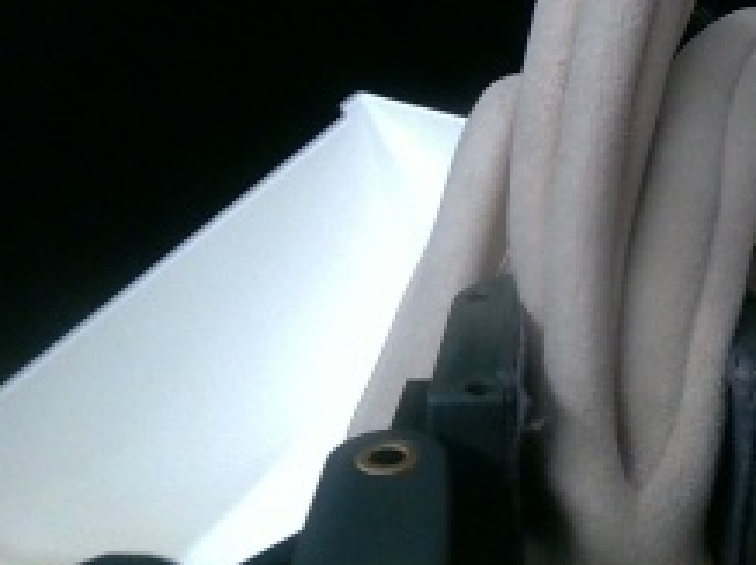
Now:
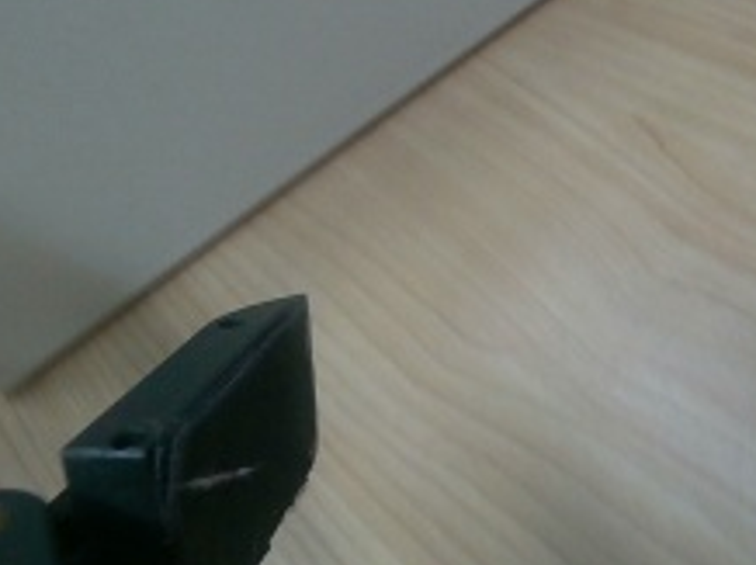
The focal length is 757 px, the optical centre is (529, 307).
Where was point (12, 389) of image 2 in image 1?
out of view
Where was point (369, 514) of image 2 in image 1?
out of view
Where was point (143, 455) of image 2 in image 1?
on the gripper
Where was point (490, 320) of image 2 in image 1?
out of view
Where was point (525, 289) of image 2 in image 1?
out of view
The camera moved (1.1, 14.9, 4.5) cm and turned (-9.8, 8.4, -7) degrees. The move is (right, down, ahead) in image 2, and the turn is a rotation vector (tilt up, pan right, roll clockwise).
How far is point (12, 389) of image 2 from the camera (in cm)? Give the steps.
In image 1: out of view, so can't triangulate
Estimated depth ≈ 23.0 cm
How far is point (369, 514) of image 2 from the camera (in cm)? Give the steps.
In image 1: out of view, so can't triangulate
Estimated depth ≈ 19.0 cm
